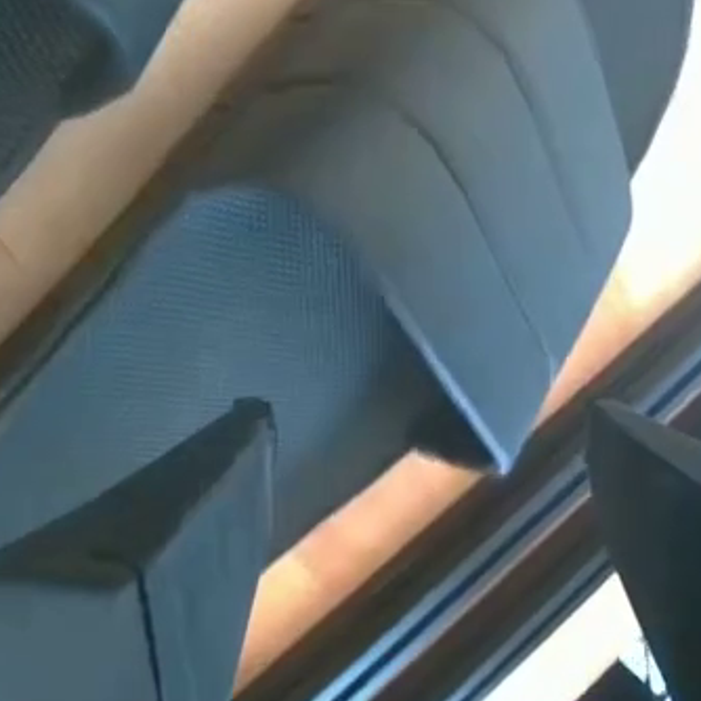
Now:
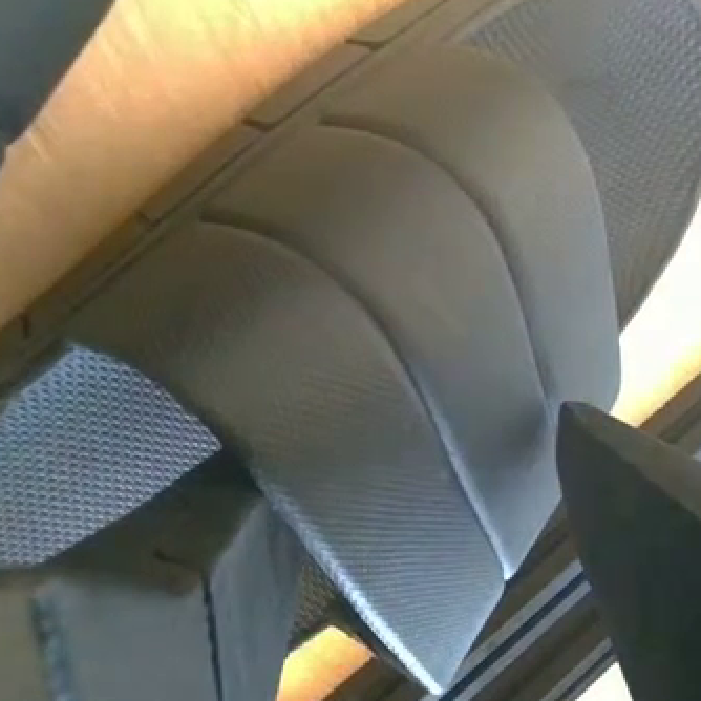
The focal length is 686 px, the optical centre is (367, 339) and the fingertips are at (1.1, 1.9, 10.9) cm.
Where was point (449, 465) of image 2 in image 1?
[504, 282]
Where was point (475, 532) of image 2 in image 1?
[535, 323]
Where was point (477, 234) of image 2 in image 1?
[500, 74]
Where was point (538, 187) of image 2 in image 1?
[547, 32]
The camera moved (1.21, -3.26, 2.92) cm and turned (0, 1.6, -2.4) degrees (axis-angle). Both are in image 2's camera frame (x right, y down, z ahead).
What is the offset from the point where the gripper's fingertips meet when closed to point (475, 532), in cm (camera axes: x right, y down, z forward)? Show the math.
Same point in image 1: (535, 323)
Lens distortion: small
With the camera's turn undone = (535, 323) rotated by (0, -1.6, 2.4) degrees = (515, 330)
Disparity in y = 330 − 532 = -202 px
Pixels from centre = 330 − 339 = -9 px
Depth = (focal length × move down − pixels from centre × move ahead) / disparity = (686 × (-3.26) − (-9) × 2.92) / (-202) = (-2236.36 − (-26.28)) / (-202) = -2210.08 / (-202) = 10.9 cm
Right of the camera = (x − centre x) × depth / focal length = (475 − 367) × 10.9 / 686 = 1.7 cm
Down from the camera = (y − centre y) × depth / focal length = (532 − 339) × 10.9 / 686 = 3.1 cm
Offset = (right, down, depth) − fingertips = (1.7, 3.1, 10.9) − (1.1, 1.9, 10.9) = (0.6, 1.2, 0.0) cm
Between the fingers? maybe
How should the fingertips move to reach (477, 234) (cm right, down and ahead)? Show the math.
Same point in image 1: (500, 74)
Lens distortion: small
With the camera's turn undone = (500, 74) rotated by (0, -1.6, 2.4) degrees = (491, 81)
Disparity in y = 81 − 234 = -153 px
Pixels from centre = 81 − 339 = -258 px
Depth = (focal length × move down − pixels from centre × move ahead) / disparity = (686 × (-3.26) − (-258) × 2.92) / (-153) = (-2236.36 − (-753.36)) / (-153) = -1483 / (-153) = 9.7 cm
Right of the camera = (x − centre x) × depth / focal length = (477 − 367) × 9.7 / 686 = 1.6 cm
Down from the camera = (y − centre y) × depth / focal length = (234 − 339) × 9.7 / 686 = -1.5 cm
Offset = (right, down, depth) − fingertips = (1.6, -1.5, 9.7) − (1.1, 1.9, 10.9) = (0.5, -3.4, -1.2) cm
Between the fingers? no
